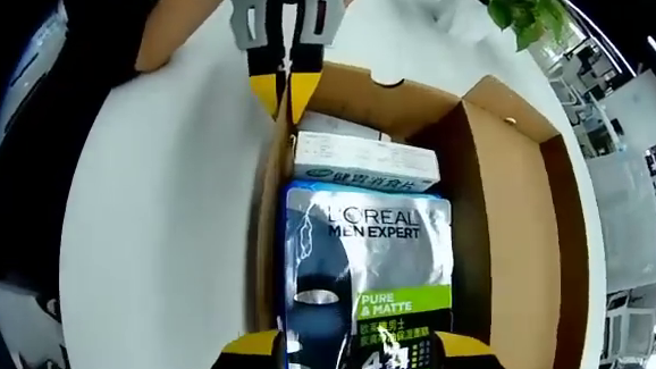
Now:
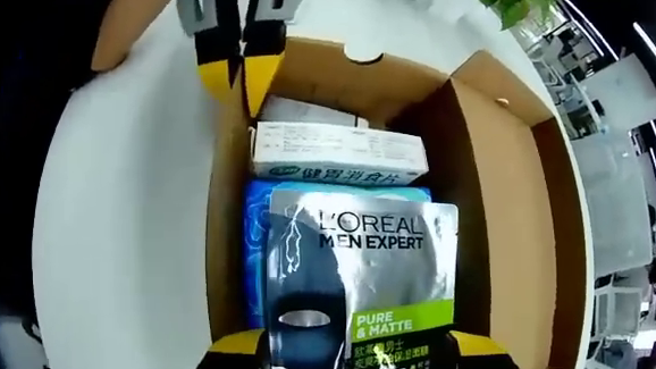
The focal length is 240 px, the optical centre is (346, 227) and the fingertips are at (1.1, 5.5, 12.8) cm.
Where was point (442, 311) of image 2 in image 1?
[439, 296]
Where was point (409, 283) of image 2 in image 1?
[407, 268]
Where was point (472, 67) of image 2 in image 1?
[481, 90]
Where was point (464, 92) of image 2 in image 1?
[474, 112]
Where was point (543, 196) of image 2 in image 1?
[548, 209]
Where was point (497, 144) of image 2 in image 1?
[504, 159]
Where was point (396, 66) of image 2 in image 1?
[415, 90]
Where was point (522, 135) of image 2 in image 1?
[529, 151]
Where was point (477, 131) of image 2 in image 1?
[483, 147]
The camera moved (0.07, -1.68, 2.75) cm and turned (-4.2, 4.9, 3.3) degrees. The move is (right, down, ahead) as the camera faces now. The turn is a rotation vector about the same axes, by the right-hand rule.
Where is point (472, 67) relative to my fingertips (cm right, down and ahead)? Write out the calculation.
Same point in image 1: (481, 90)
Lens distortion: large, but it has little effect on this depth
Corrected for the turn = (481, 90) rotated by (4.2, -4.9, -3.3) degrees = (452, 65)
Parallax in x = 452 - 472 = -20 px
Pixels from centre = 452 - 346 = 106 px
Depth = (focal length * move right - pixels from centre * move ahead) / parallax = (240 * 0.07 - 106 * 2.75) / (-20) = (16.8 - 291.5) / (-20) = -274.7 / (-20) = 13.7 cm
Right of the camera: about 9.8 cm
Down from the camera: about -12.5 cm
Offset = (right, down, depth) - fingertips = (9.8, -12.5, 13.7) - (1.1, 5.5, 12.8) = (8.7, -18.0, 0.9) cm
If I closed now, would that point be between the fingertips? no
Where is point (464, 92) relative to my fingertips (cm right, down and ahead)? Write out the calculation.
Same point in image 1: (474, 112)
Lens distortion: too large to triangulate
Estimated depth: about 16.0 cm
Right of the camera: about 9.8 cm
Down from the camera: about -11.3 cm
Offset = (right, down, depth) - fingertips = (9.8, -11.3, 16.0) - (1.1, 5.5, 12.8) = (8.7, -16.8, 3.2) cm
If I closed now, would that point be between the fingertips? no
